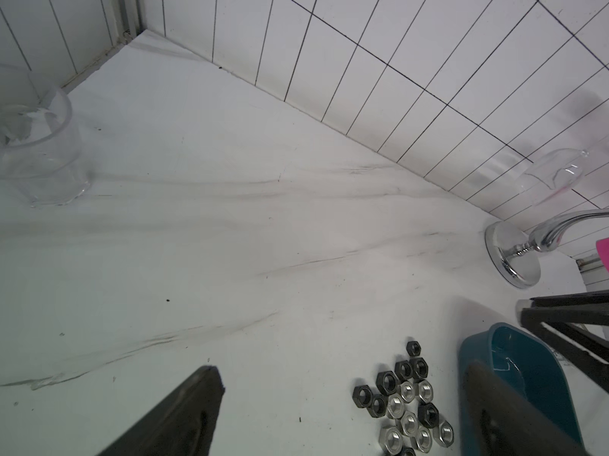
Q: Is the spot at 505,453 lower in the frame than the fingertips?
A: yes
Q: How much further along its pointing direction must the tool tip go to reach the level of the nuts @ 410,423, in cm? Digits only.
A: 11.7
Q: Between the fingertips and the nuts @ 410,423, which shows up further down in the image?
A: the nuts @ 410,423
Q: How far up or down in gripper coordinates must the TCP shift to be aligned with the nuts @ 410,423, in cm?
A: down by 25.6
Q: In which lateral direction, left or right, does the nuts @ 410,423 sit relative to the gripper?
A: right
